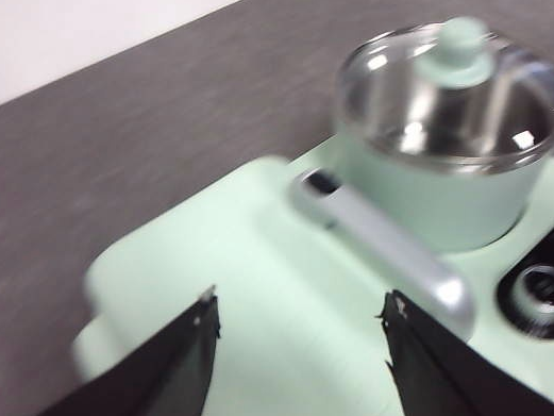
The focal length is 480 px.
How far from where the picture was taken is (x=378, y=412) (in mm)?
249

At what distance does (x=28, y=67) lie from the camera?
2.004ft

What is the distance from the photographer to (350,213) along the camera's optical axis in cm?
29.1

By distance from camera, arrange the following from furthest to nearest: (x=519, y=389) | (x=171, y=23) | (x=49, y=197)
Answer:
(x=171, y=23), (x=49, y=197), (x=519, y=389)

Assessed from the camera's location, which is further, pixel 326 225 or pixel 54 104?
pixel 54 104

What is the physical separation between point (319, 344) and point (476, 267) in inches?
5.52

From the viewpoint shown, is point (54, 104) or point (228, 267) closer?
point (228, 267)

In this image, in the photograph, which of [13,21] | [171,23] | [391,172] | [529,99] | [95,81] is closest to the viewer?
[391,172]

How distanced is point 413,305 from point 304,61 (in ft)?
1.85

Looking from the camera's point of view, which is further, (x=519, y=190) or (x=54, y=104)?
(x=54, y=104)

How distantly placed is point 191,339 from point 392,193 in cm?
24.3

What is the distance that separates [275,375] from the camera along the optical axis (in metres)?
0.27

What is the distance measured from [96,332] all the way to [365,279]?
16.8 cm

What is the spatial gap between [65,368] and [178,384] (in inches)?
13.02

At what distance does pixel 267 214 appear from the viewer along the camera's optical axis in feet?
1.12

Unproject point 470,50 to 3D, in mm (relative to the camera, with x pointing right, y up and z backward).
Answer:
(123, 101, -300)

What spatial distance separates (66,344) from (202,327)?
0.33 metres

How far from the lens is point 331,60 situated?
62.6 cm

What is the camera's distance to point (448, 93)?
1.036 ft

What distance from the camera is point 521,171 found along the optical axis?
0.30 metres

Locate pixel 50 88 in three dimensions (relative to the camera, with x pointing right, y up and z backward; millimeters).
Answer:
(-287, 152, -629)

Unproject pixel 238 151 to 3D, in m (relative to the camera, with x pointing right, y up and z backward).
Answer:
(-0.041, 0.061, -0.523)

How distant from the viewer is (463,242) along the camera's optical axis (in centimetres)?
34.2
